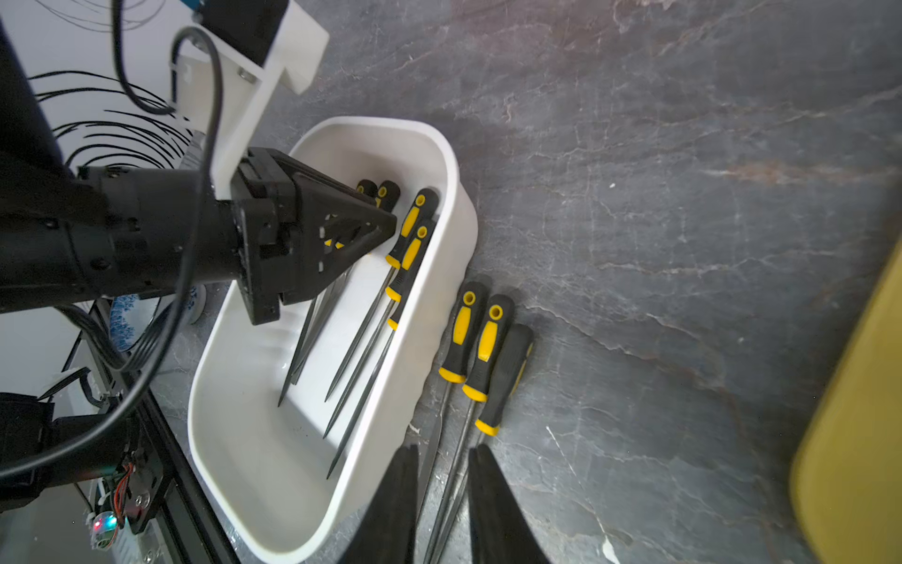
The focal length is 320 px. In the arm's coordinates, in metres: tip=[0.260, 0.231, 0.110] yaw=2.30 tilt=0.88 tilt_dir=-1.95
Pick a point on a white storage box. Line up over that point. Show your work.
White storage box: at (261, 453)
Going straight down, the gripper lands at: (528, 425)
Error right in the image ≈ -0.179 m
Error up in the image ≈ -0.024 m
Image right, in the arm's axes = (cos(yaw), sin(yaw)) = (cos(2.30), sin(2.30)) = (-0.666, 0.746)
Image up, in the arm's axes = (-sin(yaw), cos(yaw)) = (-0.746, -0.666)
Move = error right * image right + error up * image up = -0.179 * (-0.666, 0.746) + (-0.024) * (-0.746, -0.666) = (0.137, -0.118) m
Goal = tip + move = (0.260, 0.231) + (0.137, -0.118) = (0.397, 0.113) m
Distance to move = sqrt(0.137^2 + (-0.118)^2) = 0.181 m
Already lined up (within 0.02 m)? 0.181 >= 0.02, so no
